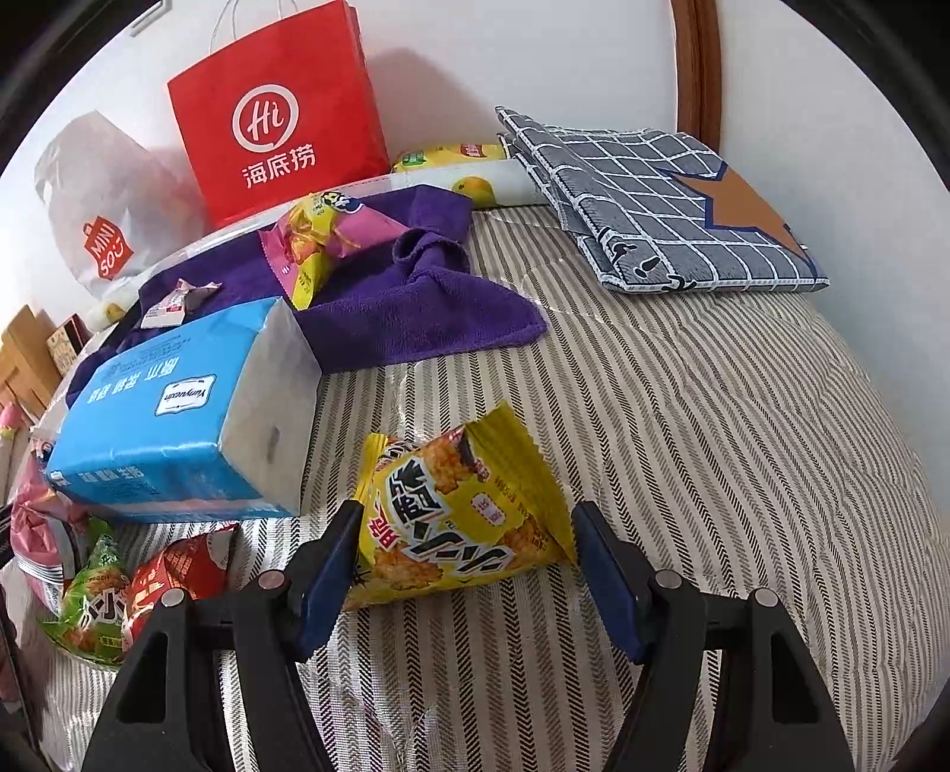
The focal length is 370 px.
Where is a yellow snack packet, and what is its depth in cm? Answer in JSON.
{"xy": [469, 508], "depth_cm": 8.8}
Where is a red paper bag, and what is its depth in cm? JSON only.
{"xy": [304, 119], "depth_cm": 26.0}
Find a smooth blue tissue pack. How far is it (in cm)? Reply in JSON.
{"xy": [196, 424], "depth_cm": 9.3}
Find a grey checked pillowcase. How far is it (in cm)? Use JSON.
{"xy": [654, 210], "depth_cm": 23.4}
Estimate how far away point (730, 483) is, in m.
0.122
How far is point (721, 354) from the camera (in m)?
0.169
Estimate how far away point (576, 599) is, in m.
0.103
